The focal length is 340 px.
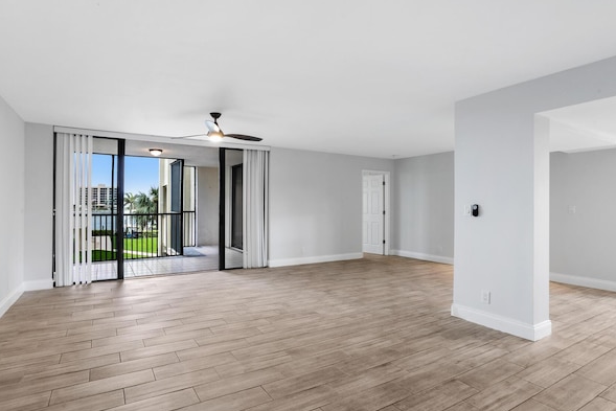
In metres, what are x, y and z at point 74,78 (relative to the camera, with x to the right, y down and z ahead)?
(-2.29, -1.24, 3.34)

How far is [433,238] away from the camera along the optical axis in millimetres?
8059

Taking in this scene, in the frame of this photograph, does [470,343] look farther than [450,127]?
No

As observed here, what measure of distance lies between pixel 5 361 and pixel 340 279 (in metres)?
4.42

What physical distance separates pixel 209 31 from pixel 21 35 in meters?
1.39

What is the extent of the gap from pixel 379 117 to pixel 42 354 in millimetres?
4571

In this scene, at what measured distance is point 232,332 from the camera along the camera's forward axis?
11.3ft

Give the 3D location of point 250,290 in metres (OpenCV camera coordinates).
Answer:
(-0.87, 1.29, 5.17)

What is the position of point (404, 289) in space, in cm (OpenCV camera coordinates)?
(148, 129, 531)

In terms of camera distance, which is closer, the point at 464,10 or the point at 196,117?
the point at 464,10

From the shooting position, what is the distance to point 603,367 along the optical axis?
2.80 meters

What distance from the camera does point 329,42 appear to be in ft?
8.68

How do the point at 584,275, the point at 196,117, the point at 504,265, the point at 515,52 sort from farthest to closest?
the point at 584,275 → the point at 196,117 → the point at 504,265 → the point at 515,52

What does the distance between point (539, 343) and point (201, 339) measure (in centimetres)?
319

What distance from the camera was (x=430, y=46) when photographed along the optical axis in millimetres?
2716

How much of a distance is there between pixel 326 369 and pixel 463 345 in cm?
138

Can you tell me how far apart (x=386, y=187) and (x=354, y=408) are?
289 inches

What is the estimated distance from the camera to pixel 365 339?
3.29 meters

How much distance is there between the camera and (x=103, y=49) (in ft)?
8.95

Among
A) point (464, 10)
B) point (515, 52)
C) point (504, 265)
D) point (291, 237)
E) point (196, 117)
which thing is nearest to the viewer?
point (464, 10)

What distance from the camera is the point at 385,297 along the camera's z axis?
481 cm

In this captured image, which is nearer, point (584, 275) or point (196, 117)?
point (196, 117)

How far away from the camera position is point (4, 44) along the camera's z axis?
8.62 feet
